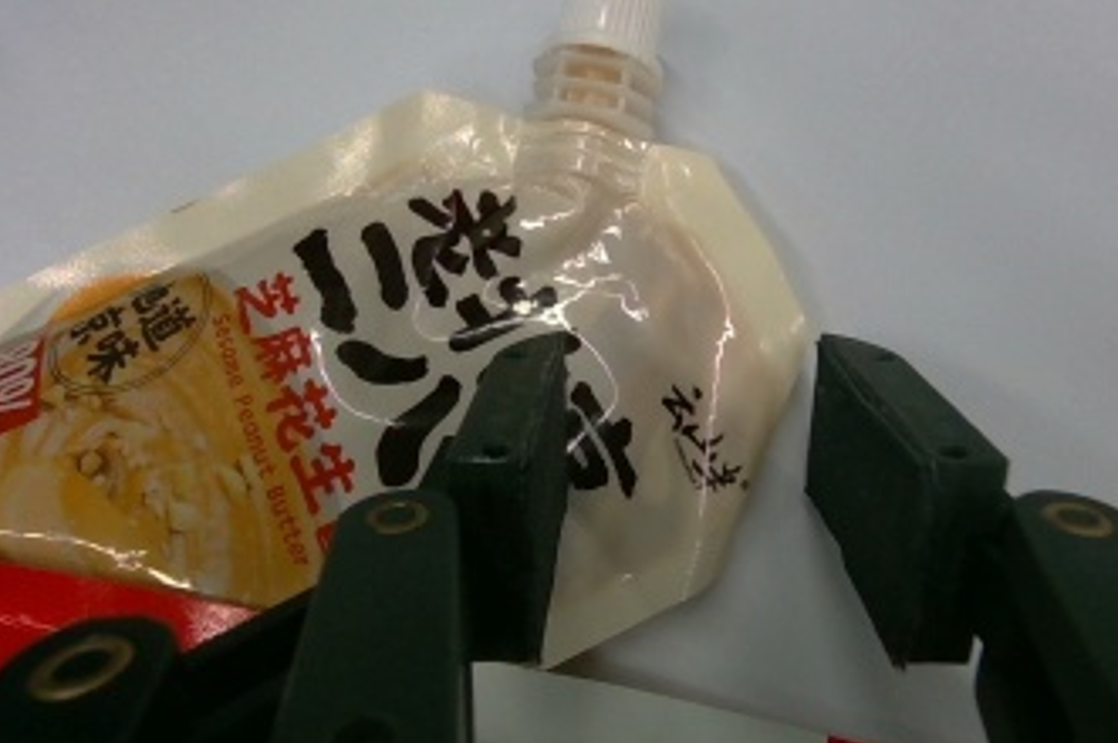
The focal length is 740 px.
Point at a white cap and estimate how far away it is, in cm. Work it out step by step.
Pixel: (609, 18)
Edges: (570, 0), (658, 23)
Span in pixels = √((658 − 570)² + (23 − 0)²) = 91 px
Physical span ≈ 1.6 cm
Distance from the camera = focal length × physical span / span in pixels = 740 × 1.6 / 91 = 13.0 cm
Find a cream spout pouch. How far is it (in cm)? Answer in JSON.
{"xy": [207, 383], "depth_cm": 10.4}
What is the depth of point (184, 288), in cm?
11.3
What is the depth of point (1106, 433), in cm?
10.9
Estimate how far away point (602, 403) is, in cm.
11.0
